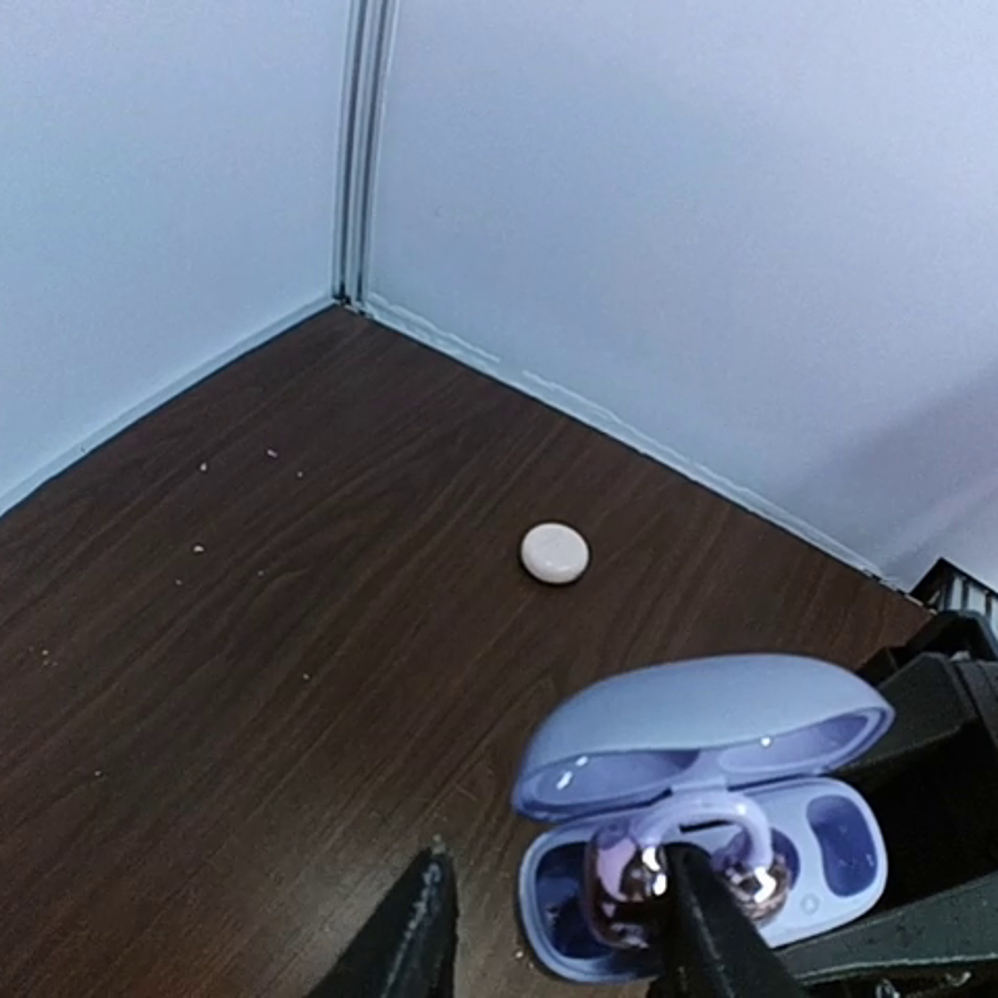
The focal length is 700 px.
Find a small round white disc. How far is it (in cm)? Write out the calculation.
Pixel: (556, 552)
Edges: (520, 553), (589, 553)
Apparent size = 589 - 520 = 69 px
True size ≈ 5.1 cm
Distance from the camera = focal length × true size / apparent size = 700 × 5.1 / 69 = 51.7 cm
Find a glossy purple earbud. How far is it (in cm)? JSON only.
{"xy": [624, 893], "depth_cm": 8.6}
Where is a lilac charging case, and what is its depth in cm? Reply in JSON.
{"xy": [753, 726], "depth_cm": 9.6}
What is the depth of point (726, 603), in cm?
53.0
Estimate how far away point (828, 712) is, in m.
0.10
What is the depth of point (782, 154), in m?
0.48
